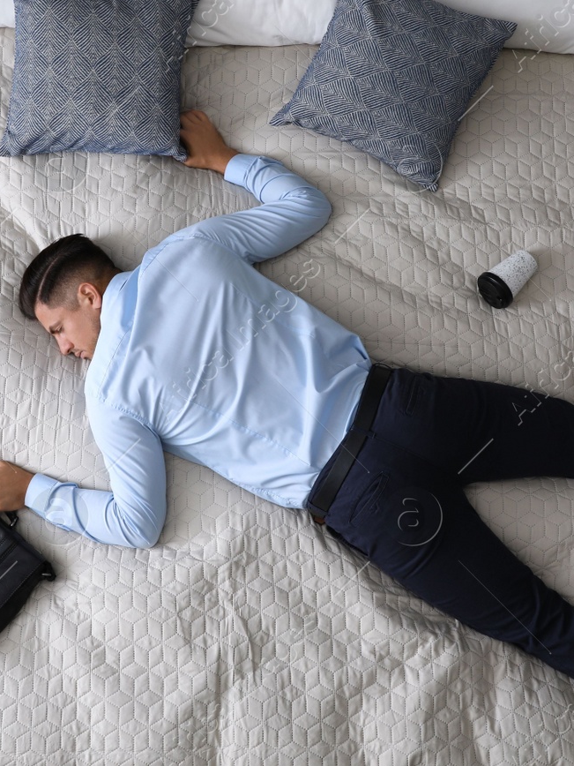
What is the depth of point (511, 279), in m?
1.796
